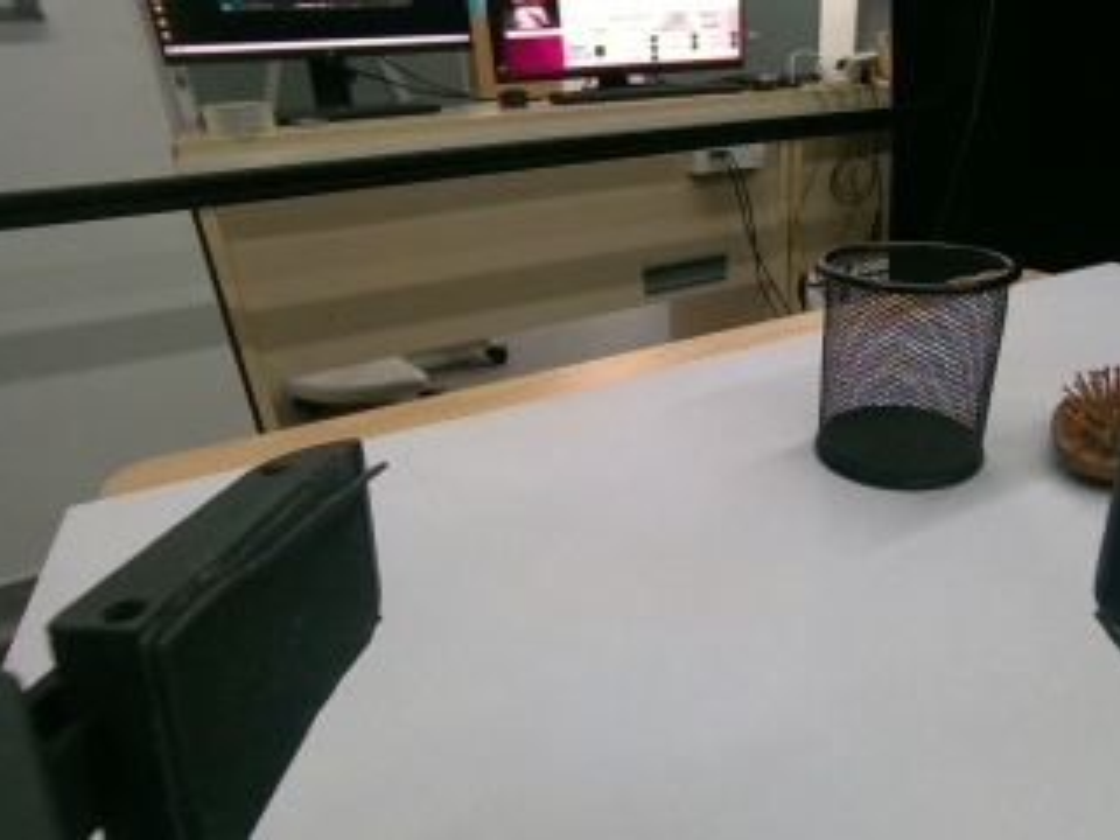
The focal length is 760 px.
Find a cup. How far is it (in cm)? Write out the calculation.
Pixel: (915, 292)
Edge pixels: (825, 363), (997, 367)
Apparent size = √((997 - 825)² + (367 - 363)²) = 172 px
Actual size ≈ 7.6 cm
Distance = focal length · actual size / apparent size = 760 · 7.6 / 172 = 33.6 cm
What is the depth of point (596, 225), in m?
1.551
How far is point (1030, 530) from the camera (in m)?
0.320
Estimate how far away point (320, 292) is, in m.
1.373
